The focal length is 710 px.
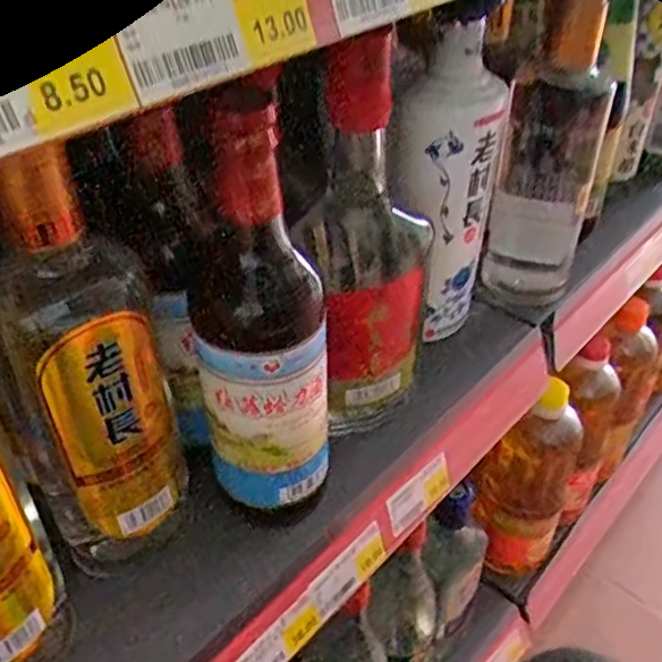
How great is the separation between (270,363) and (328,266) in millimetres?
102

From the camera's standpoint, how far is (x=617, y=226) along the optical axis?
0.705 metres

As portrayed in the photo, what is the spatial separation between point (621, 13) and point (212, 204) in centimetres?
38.2

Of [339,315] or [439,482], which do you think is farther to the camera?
[439,482]

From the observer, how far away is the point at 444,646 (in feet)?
2.198

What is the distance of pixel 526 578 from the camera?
769mm

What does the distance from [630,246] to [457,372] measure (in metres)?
0.320

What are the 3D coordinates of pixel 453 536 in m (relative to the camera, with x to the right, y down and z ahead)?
(0.103, 0.173, 0.592)

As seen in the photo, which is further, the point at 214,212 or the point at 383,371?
the point at 383,371

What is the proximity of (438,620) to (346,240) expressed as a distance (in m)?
0.382

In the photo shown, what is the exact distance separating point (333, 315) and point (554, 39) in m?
0.229

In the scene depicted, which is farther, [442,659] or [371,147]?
[442,659]

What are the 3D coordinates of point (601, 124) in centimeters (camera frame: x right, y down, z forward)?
(18.3, -14.0, 47.8)

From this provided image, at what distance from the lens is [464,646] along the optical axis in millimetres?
685

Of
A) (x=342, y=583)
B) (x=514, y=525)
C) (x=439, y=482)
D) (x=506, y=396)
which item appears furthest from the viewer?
(x=514, y=525)

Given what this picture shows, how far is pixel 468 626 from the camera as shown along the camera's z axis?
687mm

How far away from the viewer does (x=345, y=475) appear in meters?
0.427

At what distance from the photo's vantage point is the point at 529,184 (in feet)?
1.675

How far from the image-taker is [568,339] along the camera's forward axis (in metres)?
0.850

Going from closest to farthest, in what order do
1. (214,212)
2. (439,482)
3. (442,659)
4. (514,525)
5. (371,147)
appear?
1. (214,212)
2. (371,147)
3. (439,482)
4. (442,659)
5. (514,525)

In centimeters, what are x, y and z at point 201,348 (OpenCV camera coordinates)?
(-6.3, 0.8, 34.0)

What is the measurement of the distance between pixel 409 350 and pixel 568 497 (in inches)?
16.49

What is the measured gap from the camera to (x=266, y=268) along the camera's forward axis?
32.2 centimetres
